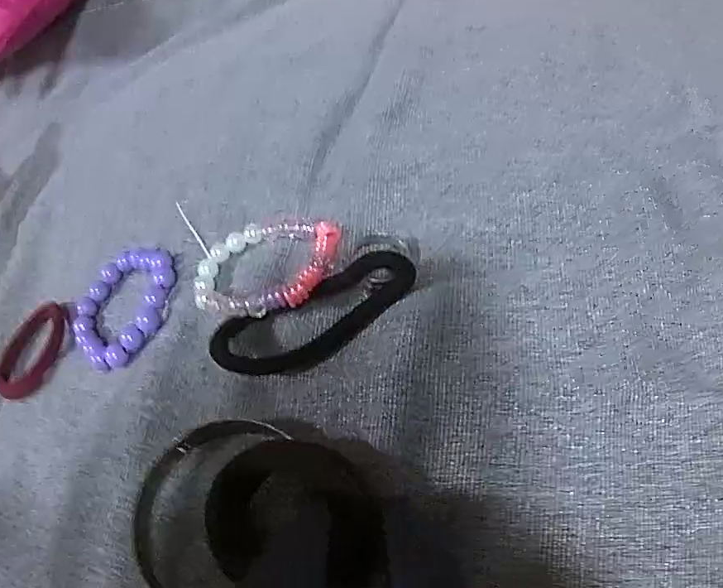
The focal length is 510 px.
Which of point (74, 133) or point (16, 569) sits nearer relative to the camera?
point (16, 569)

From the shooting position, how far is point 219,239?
196 mm

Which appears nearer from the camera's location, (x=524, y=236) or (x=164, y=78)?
(x=524, y=236)

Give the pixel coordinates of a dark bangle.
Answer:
(251, 522)

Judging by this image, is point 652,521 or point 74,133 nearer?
point 652,521

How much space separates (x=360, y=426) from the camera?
0.445 ft

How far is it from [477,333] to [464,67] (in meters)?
0.154

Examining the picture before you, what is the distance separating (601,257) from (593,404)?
0.051 m

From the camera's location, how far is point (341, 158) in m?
0.205

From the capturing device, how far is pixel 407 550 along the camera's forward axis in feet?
0.294

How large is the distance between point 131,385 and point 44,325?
0.275 feet

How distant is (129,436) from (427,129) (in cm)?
16.5

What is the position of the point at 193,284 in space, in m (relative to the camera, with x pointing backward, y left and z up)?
(-0.183, 0.062, 0.005)

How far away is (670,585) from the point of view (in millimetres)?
91

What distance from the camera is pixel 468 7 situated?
0.281m

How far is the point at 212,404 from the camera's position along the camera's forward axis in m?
0.151

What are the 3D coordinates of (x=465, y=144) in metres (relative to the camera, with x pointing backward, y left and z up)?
(-0.194, -0.041, 0.060)

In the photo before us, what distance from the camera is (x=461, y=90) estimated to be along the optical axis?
0.219 metres
